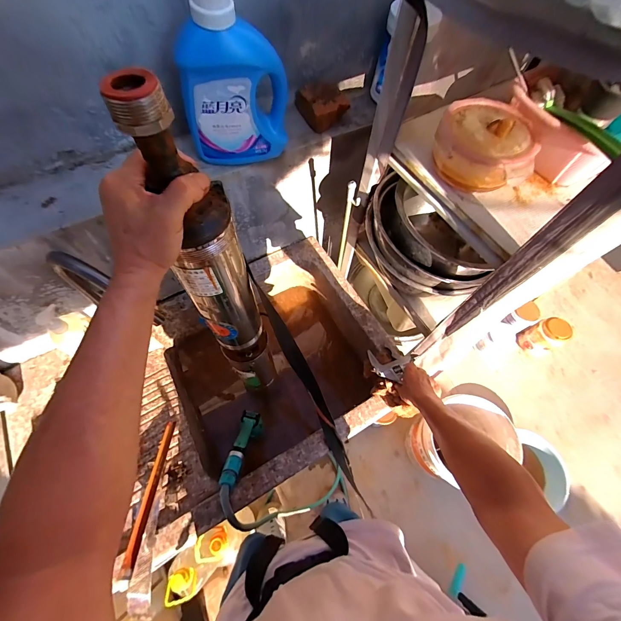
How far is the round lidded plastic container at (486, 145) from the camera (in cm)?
45.3
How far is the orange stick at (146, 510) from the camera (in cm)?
61.5
